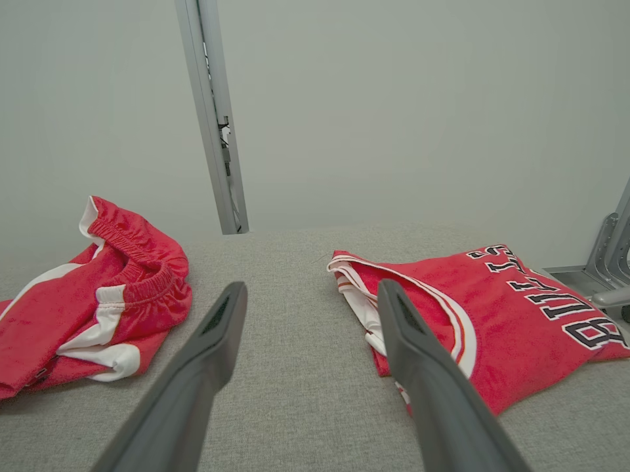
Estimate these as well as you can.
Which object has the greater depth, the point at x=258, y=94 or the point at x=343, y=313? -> The point at x=258, y=94 is the farther one.
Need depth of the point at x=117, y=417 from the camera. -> Approximately 20.4 cm.
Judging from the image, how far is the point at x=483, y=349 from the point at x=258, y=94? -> Roughly 58.9 cm in a straight line.
